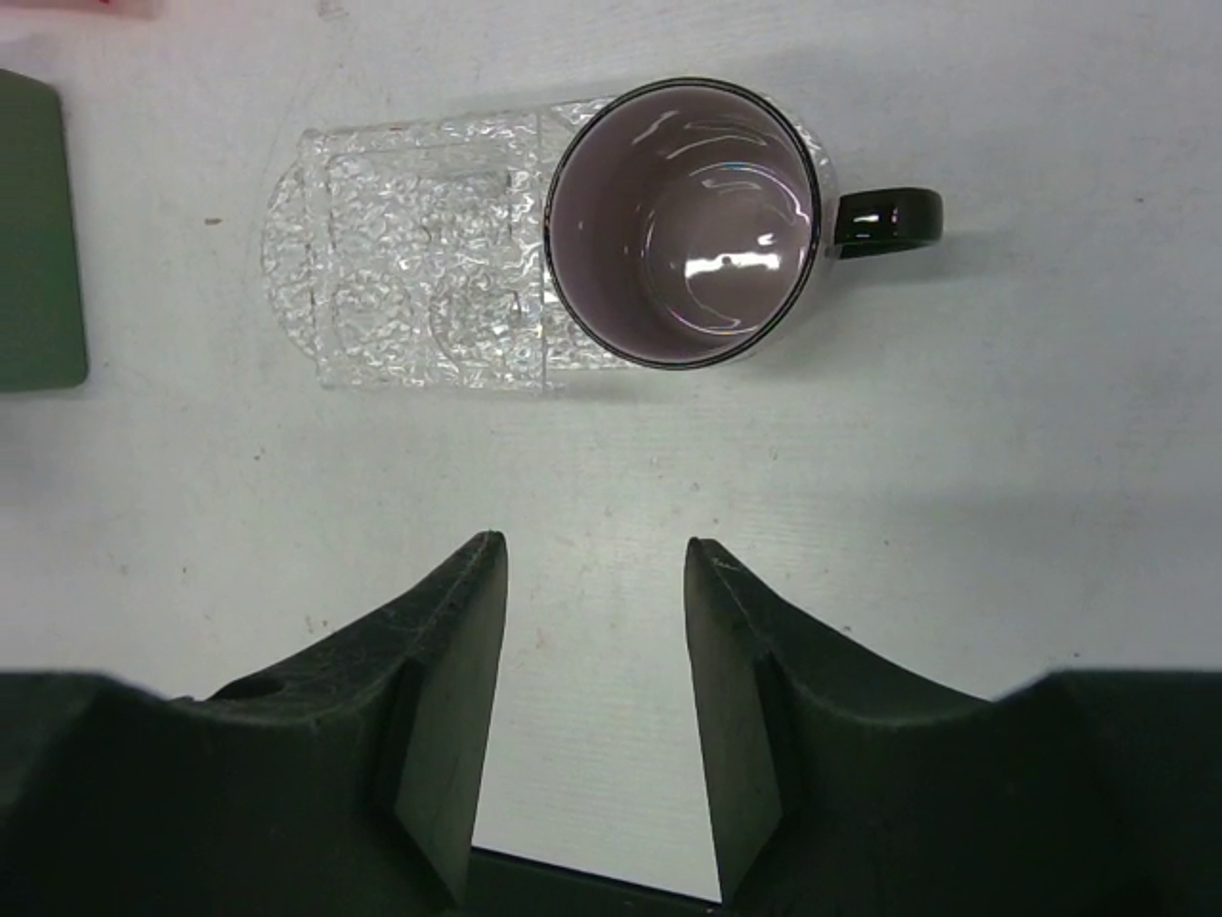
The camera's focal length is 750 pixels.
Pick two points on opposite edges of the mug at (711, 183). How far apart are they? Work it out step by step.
Actual span ≈ 8.1 cm
Endpoints: (653, 84), (788, 313)
Apparent span = √((788 - 653)² + (313 - 84)²) = 266 px
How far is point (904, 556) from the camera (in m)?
0.309
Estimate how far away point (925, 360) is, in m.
0.296
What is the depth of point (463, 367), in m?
0.368
